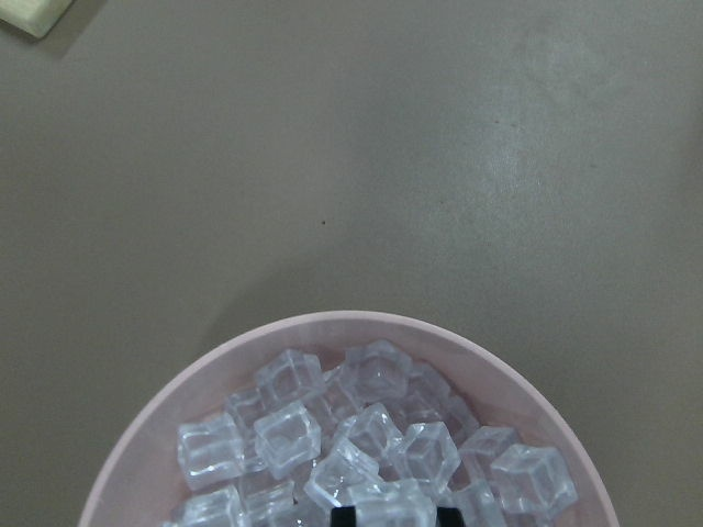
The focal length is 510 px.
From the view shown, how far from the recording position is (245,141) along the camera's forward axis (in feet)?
1.068

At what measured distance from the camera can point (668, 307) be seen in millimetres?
305

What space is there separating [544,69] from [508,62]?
0.081 ft

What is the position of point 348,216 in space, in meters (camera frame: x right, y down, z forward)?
(-0.003, -0.028, 0.315)

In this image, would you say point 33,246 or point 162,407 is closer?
point 162,407

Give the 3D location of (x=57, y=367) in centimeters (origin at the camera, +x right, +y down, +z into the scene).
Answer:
(-16.9, 6.0, 29.0)

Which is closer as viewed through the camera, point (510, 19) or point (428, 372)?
point (428, 372)

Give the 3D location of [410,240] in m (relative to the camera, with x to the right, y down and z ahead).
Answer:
(0.035, -0.013, 0.312)

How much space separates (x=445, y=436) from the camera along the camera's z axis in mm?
224

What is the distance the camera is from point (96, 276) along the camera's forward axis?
0.995ft

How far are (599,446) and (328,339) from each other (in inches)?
6.98

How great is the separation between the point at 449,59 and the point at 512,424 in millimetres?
241

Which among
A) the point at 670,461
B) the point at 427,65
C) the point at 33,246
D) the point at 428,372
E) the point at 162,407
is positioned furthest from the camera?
the point at 427,65

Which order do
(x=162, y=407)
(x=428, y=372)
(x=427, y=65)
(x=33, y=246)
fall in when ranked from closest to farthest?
(x=162, y=407)
(x=428, y=372)
(x=33, y=246)
(x=427, y=65)

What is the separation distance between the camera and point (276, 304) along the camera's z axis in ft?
0.988

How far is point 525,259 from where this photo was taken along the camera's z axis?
310 millimetres

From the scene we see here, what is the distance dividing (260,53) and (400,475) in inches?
10.84

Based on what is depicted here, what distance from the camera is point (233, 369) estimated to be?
0.701ft

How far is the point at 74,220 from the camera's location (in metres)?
0.311

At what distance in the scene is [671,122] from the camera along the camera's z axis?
0.334 m

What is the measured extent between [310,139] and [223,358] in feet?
0.573

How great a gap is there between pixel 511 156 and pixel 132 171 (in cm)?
24.1

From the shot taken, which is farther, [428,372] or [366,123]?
[366,123]
